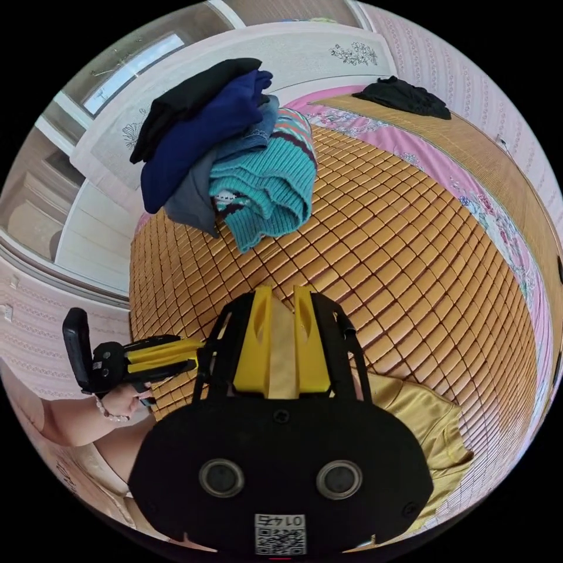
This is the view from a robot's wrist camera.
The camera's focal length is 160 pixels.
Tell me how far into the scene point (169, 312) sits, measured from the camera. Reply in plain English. Seen from the camera, point (169, 312) lies at a depth of 36.9 cm.
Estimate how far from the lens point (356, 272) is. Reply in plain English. The range from the camera to point (356, 272) is 25.7 cm.
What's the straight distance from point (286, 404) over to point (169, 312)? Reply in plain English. From point (286, 404) to point (169, 312) it is 44.0 cm.
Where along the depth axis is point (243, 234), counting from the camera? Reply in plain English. The picture puts point (243, 234) at a depth of 32.3 cm.
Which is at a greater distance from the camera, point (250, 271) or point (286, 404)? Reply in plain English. Between point (250, 271) and point (286, 404), the more distant from the lens is point (250, 271).
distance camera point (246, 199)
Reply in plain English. The z-distance from the camera to point (246, 199) is 30.2 cm.
